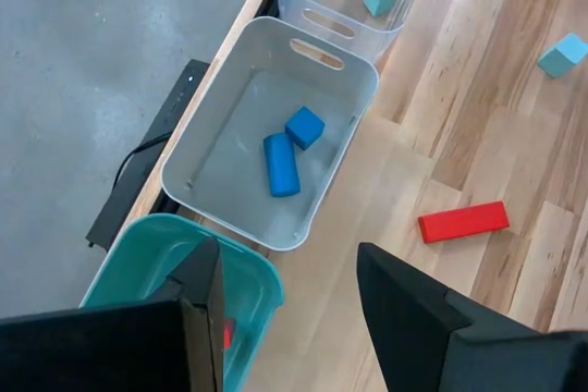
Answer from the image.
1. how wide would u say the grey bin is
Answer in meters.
Around 0.153 m, I'd say.
